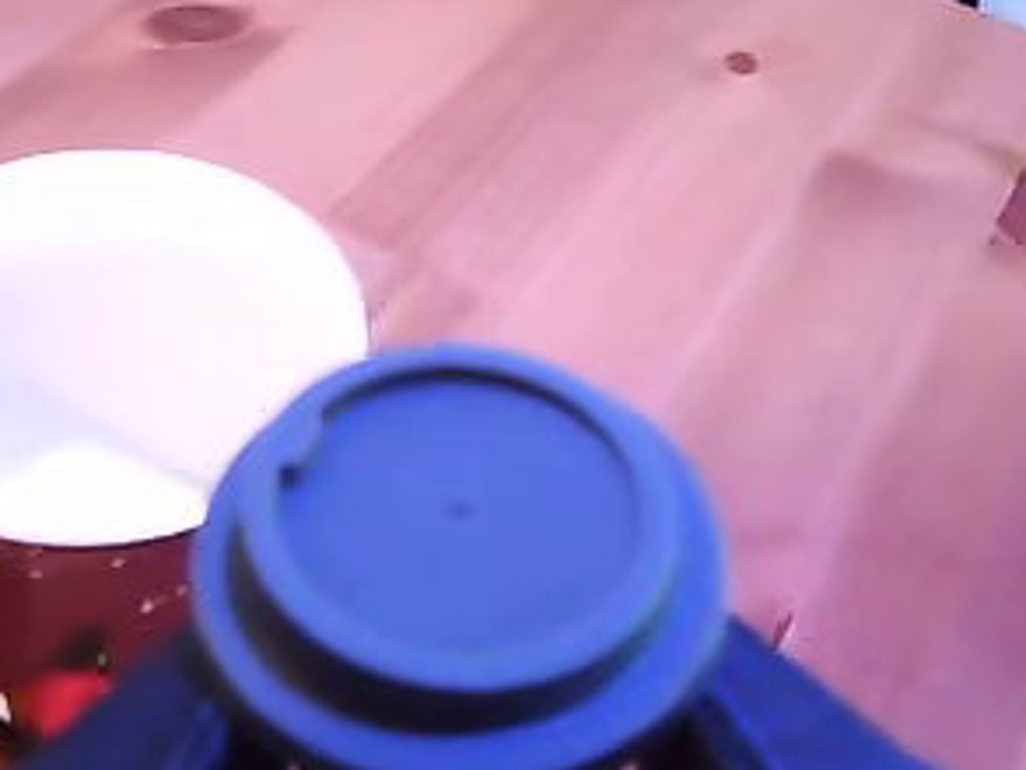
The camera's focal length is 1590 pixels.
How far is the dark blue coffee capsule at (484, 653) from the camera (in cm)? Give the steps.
Actual size ≈ 3.0 cm
Edges: (222, 487), (636, 749)
Size in the image = √((636 - 222)² + (749 - 487)²) = 490 px
Distance = focal length · actual size / size in the image = 1590 · 3.0 / 490 = 9.7 cm
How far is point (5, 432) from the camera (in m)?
0.29
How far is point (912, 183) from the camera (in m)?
0.41
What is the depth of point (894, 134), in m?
0.43
